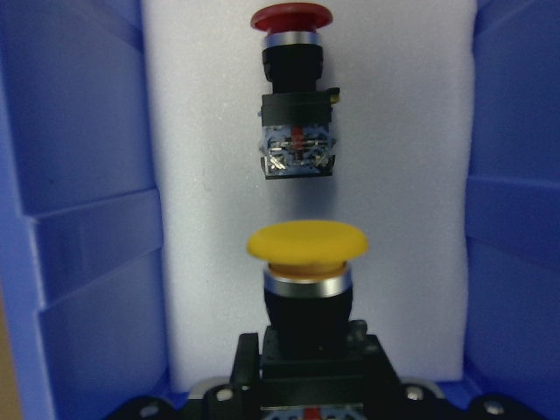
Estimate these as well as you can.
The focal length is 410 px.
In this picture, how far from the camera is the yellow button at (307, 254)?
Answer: 12.5 cm
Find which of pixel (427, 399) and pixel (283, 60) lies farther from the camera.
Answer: pixel (283, 60)
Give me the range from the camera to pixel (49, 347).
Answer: 13.0 cm
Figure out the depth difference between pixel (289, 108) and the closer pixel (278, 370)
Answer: 6.3 cm
